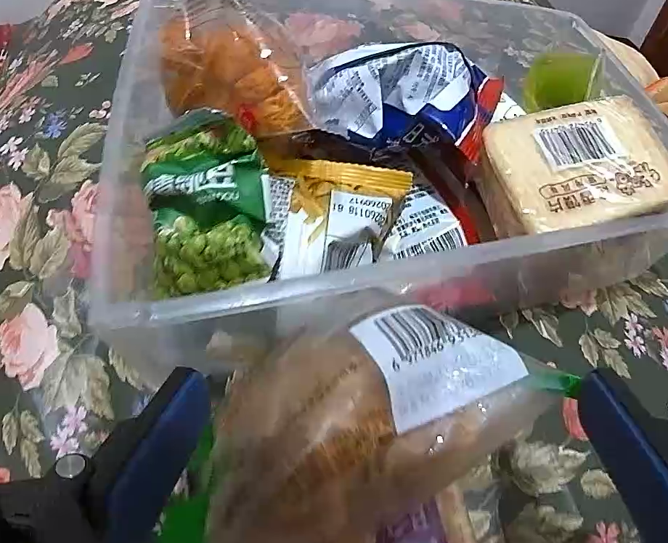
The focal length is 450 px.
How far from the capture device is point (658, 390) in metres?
0.163

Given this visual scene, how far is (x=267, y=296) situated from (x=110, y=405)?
10.4 cm

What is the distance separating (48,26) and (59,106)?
18.9cm

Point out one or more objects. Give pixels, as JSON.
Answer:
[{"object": "clear bin", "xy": [415, 276]}]

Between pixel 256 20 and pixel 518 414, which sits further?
pixel 256 20

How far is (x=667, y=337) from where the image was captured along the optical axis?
181mm

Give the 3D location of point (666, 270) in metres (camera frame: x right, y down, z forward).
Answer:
(0.191, 0.002, 0.207)

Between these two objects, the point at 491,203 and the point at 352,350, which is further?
the point at 491,203

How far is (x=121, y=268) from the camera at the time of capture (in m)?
0.111

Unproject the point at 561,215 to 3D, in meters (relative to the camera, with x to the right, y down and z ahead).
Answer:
(0.076, -0.018, 0.136)

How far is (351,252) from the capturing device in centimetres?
14.7

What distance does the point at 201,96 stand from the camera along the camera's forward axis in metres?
0.146

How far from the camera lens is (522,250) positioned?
0.121 metres

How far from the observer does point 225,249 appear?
0.419 feet

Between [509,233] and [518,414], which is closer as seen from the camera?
[518,414]

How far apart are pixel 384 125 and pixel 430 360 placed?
0.336ft

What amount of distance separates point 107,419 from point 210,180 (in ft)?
0.349

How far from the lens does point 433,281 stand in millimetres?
120
